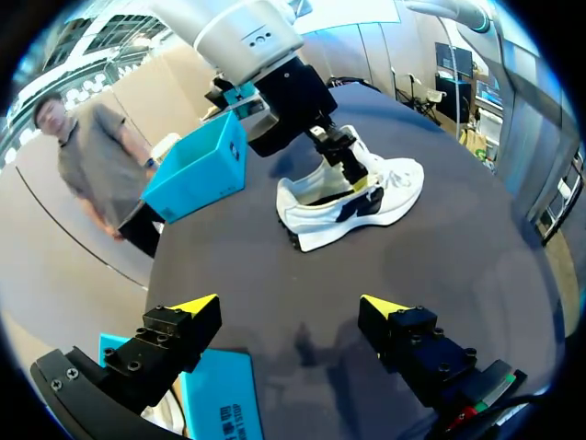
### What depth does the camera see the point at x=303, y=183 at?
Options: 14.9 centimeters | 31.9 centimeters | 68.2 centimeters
31.9 centimeters

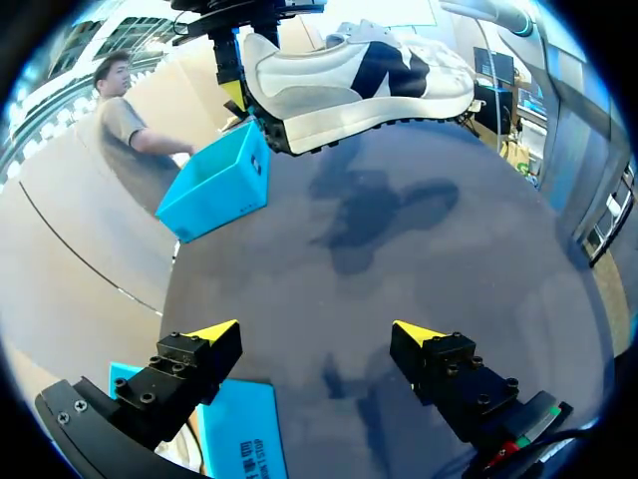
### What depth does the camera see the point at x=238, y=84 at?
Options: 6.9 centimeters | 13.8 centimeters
13.8 centimeters

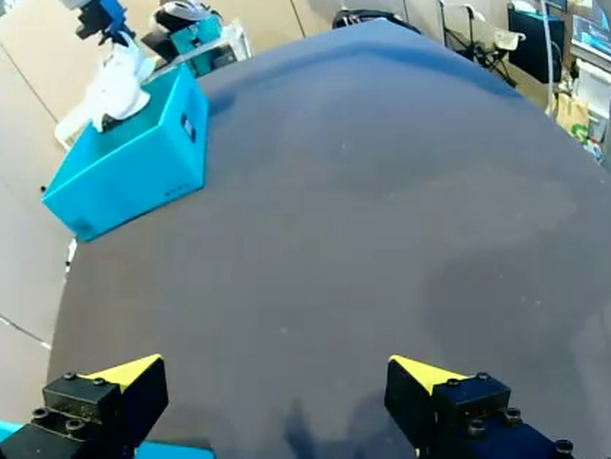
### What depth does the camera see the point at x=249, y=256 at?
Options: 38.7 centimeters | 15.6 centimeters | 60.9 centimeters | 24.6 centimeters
38.7 centimeters

